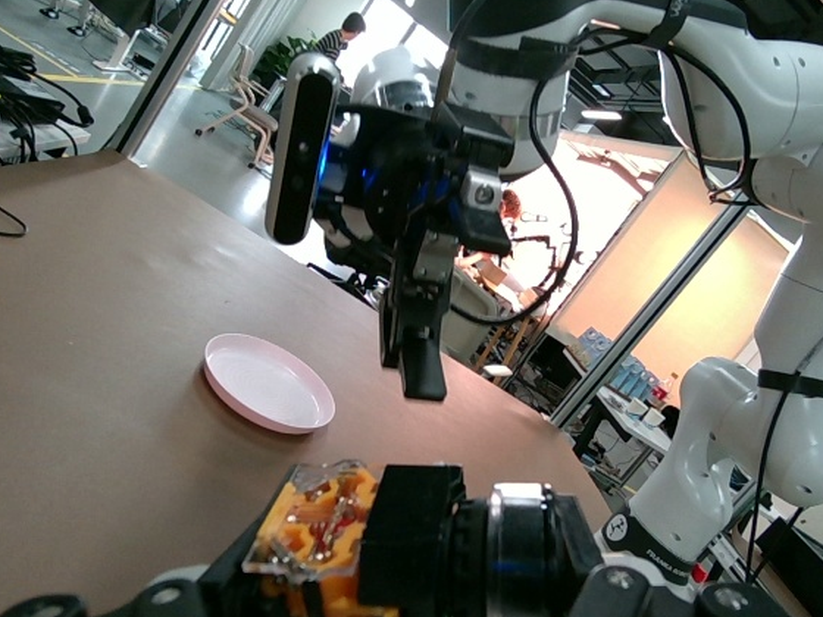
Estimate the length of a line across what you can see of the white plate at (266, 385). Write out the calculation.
Physical size ≈ 18.3 cm
Edges: (205, 353), (331, 416)
Size in pixels = √((331 - 205)² + (416 - 353)²) = 141 px
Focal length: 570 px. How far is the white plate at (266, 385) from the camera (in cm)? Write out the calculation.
Distance from the camera = focal length · physical size / size in pixels = 570 · 18.3 / 141 = 74.0 cm
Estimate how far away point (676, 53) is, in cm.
44.0
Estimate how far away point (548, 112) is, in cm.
40.7
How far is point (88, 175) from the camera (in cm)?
103.1
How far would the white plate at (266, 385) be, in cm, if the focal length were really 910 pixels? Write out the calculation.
Distance from the camera = focal length · physical size / size in pixels = 910 · 18.3 / 141 = 118.1 cm
